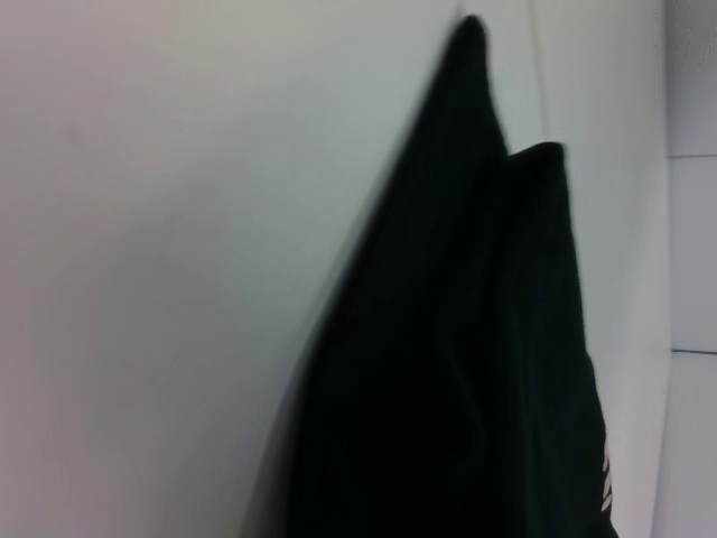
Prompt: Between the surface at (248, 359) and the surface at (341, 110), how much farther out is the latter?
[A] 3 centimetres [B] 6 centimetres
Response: A

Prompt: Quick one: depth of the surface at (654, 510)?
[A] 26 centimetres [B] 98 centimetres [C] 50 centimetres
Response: B

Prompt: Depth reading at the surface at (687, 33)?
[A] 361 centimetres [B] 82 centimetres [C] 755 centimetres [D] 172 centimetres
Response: B

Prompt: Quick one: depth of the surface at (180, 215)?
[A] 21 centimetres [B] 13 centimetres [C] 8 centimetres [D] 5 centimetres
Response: B

